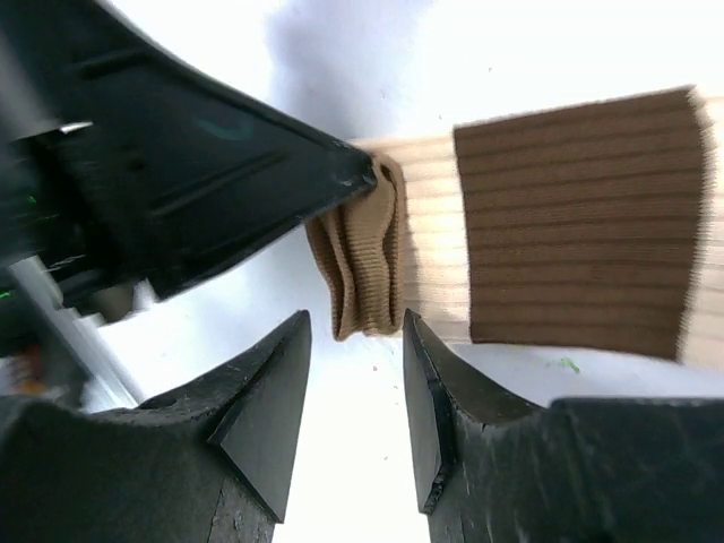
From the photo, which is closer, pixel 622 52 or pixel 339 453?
pixel 622 52

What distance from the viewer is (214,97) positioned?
0.420 ft

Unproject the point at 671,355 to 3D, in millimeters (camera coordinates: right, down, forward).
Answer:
(91, 26, 133)

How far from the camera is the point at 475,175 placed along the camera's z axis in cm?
15.4

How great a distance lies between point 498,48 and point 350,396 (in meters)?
0.153

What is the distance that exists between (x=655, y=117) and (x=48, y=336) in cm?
41.7

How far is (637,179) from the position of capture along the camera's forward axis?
0.423ft

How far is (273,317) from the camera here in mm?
222

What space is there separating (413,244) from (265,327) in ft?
0.320

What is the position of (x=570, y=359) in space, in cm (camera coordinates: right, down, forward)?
(6.7, 3.0, 15.0)

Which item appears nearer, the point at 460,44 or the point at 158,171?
the point at 158,171

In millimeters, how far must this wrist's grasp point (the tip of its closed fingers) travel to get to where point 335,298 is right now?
32

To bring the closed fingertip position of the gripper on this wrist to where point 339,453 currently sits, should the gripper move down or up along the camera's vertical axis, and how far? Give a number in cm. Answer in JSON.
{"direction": "down", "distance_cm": 7.1}

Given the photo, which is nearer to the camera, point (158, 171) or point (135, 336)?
point (158, 171)

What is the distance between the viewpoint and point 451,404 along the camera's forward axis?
75 mm

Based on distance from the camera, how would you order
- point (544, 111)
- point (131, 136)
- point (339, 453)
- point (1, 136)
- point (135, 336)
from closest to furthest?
point (1, 136), point (131, 136), point (544, 111), point (339, 453), point (135, 336)

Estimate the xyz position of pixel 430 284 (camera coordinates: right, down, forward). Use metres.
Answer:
(0.023, 0.006, 0.171)

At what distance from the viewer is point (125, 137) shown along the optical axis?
0.114 m

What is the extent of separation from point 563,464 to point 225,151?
0.126m

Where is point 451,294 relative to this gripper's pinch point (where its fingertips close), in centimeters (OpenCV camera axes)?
(3.5, -0.9, 1.7)

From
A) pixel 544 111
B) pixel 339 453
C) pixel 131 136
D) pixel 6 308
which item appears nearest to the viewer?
pixel 131 136

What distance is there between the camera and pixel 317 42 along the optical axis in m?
0.177

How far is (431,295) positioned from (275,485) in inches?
3.66

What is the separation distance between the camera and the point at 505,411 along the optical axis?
0.233ft

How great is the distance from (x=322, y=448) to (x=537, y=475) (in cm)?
20.2

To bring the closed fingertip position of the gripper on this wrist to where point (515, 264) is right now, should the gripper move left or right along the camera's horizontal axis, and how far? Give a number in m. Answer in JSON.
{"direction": "right", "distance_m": 0.055}

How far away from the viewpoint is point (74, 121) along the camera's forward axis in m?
0.103
